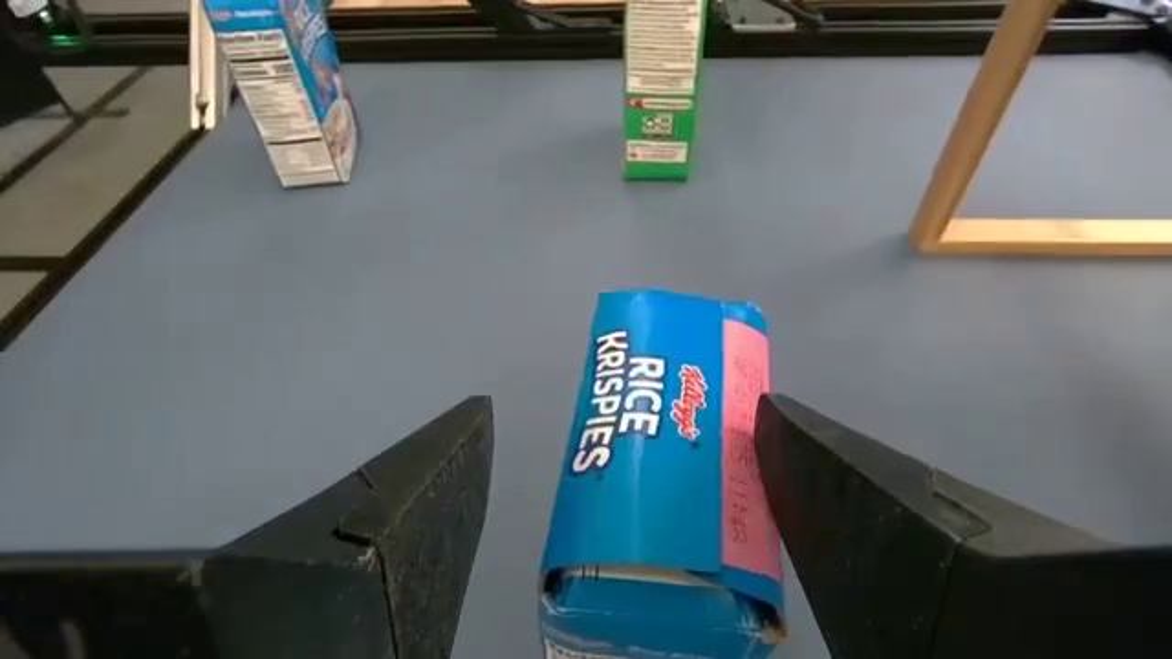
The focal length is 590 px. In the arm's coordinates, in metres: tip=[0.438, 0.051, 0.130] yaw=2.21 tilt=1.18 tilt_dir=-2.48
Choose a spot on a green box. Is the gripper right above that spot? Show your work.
Green box: pixel (652, 107)
Going straight down, the gripper lands at: (633, 424)
Offset right in the image ≈ 0.028 m
Offset up in the image ≈ 0.259 m
Image right, in the arm's axes = (cos(yaw), sin(yaw)) = (cos(2.21), sin(2.21)) = (-0.597, 0.803)
Image up, in the arm's axes = (-sin(yaw), cos(yaw)) = (-0.803, -0.597)
Move = offset right × image right + offset up × image up = 0.028 × (-0.597, 0.803) + 0.259 × (-0.803, -0.597) = (-0.225, -0.132) m
Target = tip + move = (0.438, 0.051) + (-0.225, -0.132) = (0.213, -0.081) m
Length of the move = √((-0.225)² + (-0.132)²) = 0.261 m
Lined up (within 0.02 m)? 0.261 ≥ 0.02, so no
